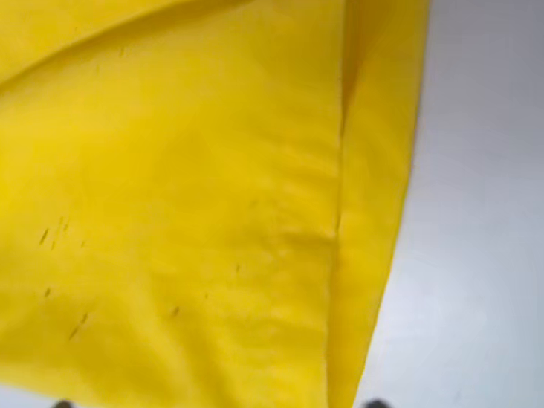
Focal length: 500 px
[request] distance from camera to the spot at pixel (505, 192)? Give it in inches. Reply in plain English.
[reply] The estimated depth of the spot at pixel (505, 192) from the camera is 7.8 in.
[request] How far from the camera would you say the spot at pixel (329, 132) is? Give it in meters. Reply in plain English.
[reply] Seen from the camera, the spot at pixel (329, 132) lies at a depth of 0.204 m.
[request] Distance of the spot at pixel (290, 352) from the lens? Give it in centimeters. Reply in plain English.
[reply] The range from the camera to the spot at pixel (290, 352) is 22.1 cm.
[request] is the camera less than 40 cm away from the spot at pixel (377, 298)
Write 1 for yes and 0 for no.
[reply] 1
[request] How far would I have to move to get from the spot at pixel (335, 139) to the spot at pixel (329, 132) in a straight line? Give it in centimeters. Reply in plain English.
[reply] Taking depth into account, the spot at pixel (335, 139) and the spot at pixel (329, 132) are 0.3 cm apart.
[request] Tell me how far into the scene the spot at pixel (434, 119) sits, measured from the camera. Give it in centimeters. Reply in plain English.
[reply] The range from the camera to the spot at pixel (434, 119) is 19.8 cm.
